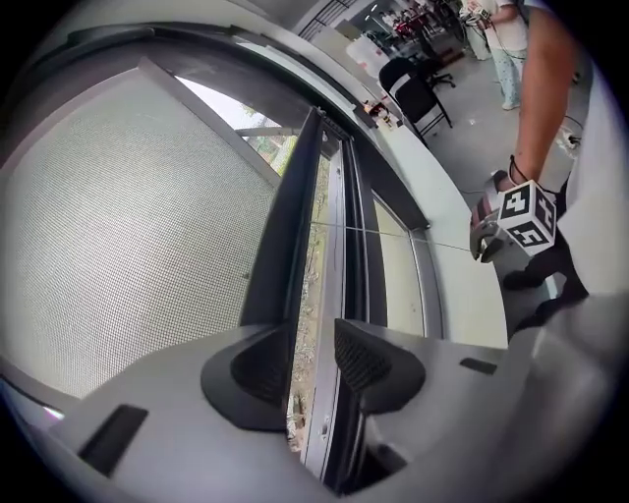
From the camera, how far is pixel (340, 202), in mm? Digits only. 279
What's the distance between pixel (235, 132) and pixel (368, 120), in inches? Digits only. 73.2
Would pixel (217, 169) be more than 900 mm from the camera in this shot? no
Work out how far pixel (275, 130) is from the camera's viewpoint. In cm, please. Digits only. 39.5
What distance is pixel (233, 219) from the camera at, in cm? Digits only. 39.8
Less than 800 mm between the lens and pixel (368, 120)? no
